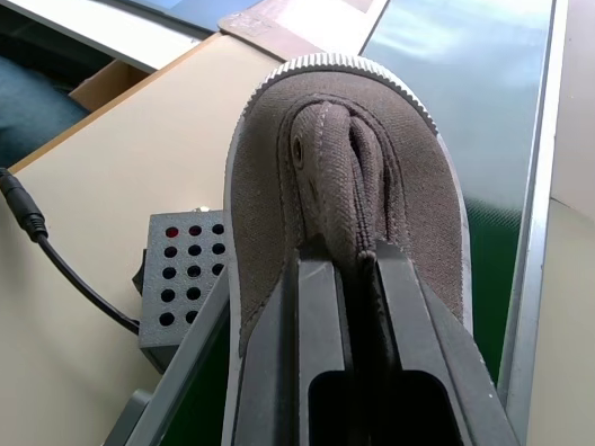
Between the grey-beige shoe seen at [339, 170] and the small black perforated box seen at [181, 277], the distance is 88 mm.
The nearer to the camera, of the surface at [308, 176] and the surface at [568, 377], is the surface at [308, 176].
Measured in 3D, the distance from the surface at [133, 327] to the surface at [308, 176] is 104 mm.
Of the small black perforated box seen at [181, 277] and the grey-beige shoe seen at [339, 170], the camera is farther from the small black perforated box.
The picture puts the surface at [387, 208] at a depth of 108 mm.
